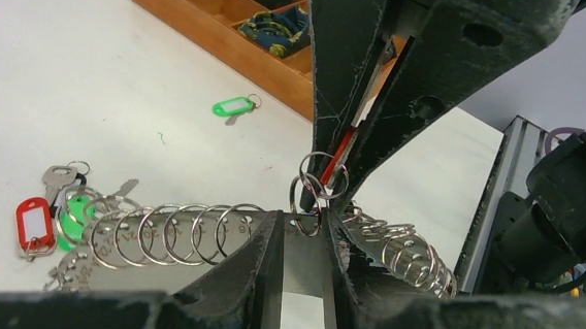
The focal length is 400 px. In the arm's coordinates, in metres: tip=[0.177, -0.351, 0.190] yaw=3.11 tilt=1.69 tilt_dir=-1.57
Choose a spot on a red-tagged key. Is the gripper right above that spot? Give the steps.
Red-tagged key: at (34, 221)
Going straight down, the gripper lands at: (301, 218)
Offset right in the picture ~ -0.163 m
Offset up in the picture ~ 0.096 m
Picture right, in the arm's axes = (cos(yaw), sin(yaw)) = (cos(3.11), sin(3.11)) = (-1.000, 0.032)
Picture up, in the arm's axes = (-sin(yaw), cos(yaw)) = (-0.032, -1.000)
Move = offset right * picture right + offset up * picture up = -0.163 * (-1.000, 0.032) + 0.096 * (-0.032, -1.000) = (0.160, -0.101) m
Target = tip + move = (0.177, -0.351) + (0.160, -0.101) = (0.337, -0.452) m
Distance to move = sqrt(0.160**2 + (-0.101)**2) = 0.189 m
Lined up (within 0.02 m)? 0.189 >= 0.02, so no
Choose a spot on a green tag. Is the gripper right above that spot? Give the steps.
Green tag: at (237, 105)
Going straight down, the gripper lands at: (301, 218)
Offset right in the picture ~ -0.032 m
Offset up in the picture ~ 0.290 m
Picture right, in the arm's axes = (cos(yaw), sin(yaw)) = (cos(3.11), sin(3.11)) = (-1.000, 0.032)
Picture up, in the arm's axes = (-sin(yaw), cos(yaw)) = (-0.032, -1.000)
Move = offset right * picture right + offset up * picture up = -0.032 * (-1.000, 0.032) + 0.290 * (-0.032, -1.000) = (0.023, -0.291) m
Target = tip + move = (0.177, -0.351) + (0.023, -0.291) = (0.200, -0.642) m
Distance to move = sqrt(0.023**2 + (-0.291)**2) = 0.292 m
Lined up (within 0.02 m)? 0.292 >= 0.02, so no
